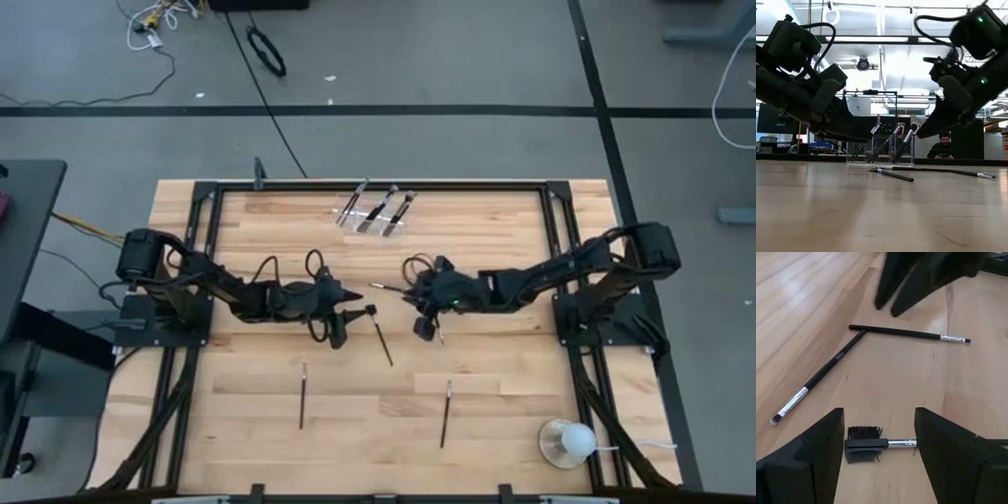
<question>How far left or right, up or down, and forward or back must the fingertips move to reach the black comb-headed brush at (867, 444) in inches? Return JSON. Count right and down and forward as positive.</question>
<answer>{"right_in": -0.2, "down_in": 1.6, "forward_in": 1.4}</answer>
